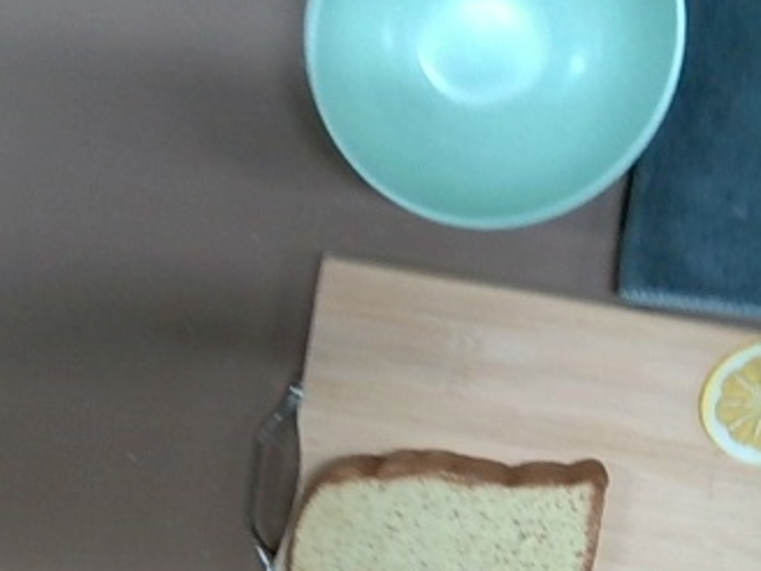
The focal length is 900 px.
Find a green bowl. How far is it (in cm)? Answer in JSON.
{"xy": [497, 17], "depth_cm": 35.6}
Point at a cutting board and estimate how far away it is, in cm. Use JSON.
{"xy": [423, 360], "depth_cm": 40.5}
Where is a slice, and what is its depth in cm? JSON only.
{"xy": [439, 562], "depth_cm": 41.9}
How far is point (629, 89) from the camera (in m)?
0.332
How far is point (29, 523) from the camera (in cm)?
46.8
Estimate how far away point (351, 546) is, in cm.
42.0
